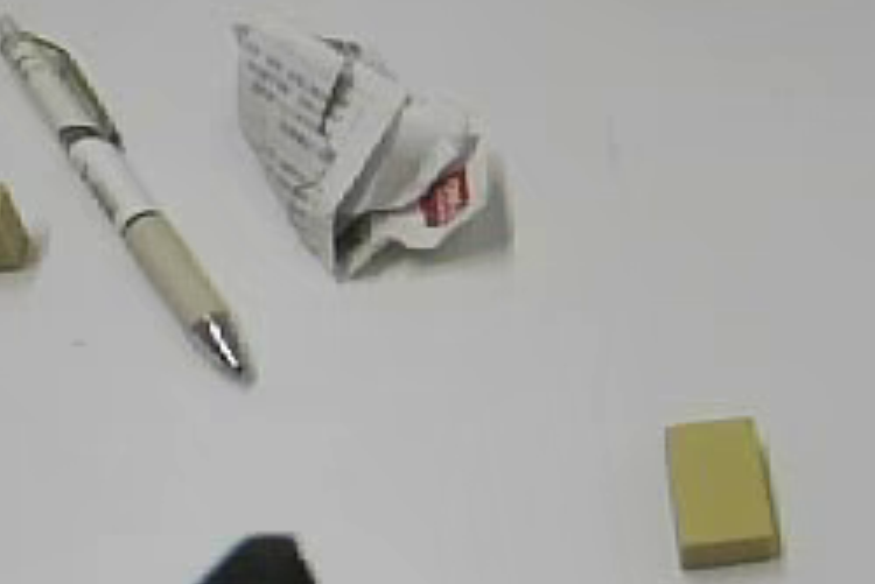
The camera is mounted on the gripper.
Considering only horizontal position, should the yellow eraser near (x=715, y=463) be moved right or left to be centred in the frame?
=> left
Does the yellow eraser come in narrower than 9.7 mm? Reply YES or NO.
=> NO
